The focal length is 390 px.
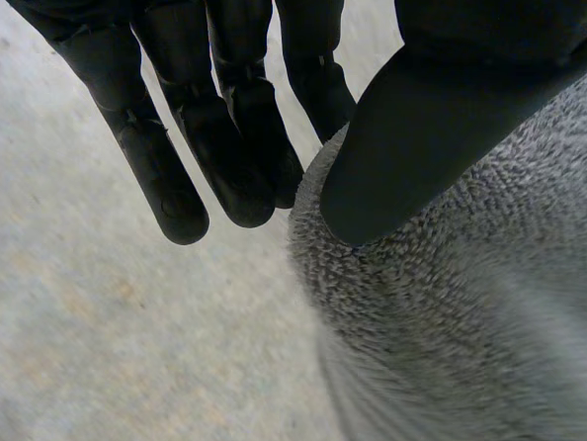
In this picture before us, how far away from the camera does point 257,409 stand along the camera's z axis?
549mm

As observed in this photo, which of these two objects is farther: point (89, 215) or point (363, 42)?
point (363, 42)

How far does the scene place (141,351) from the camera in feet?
1.736

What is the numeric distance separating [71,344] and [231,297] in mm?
220

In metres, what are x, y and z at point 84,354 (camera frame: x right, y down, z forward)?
(-0.280, 0.179, 0.512)

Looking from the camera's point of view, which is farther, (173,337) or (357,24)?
(357,24)

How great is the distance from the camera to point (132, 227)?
0.561 metres

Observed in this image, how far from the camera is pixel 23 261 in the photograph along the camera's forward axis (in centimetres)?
51.8

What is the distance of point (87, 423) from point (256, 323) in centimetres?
25.3

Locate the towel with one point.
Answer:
(472, 326)

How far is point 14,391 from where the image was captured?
19.10 inches

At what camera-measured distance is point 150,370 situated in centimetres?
52.7

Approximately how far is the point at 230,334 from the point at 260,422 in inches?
5.20

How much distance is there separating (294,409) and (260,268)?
0.702 feet

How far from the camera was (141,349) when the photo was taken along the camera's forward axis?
1.738ft

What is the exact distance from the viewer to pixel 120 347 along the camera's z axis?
524 millimetres

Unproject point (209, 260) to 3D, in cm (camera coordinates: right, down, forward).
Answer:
(-12.5, 6.0, 57.5)
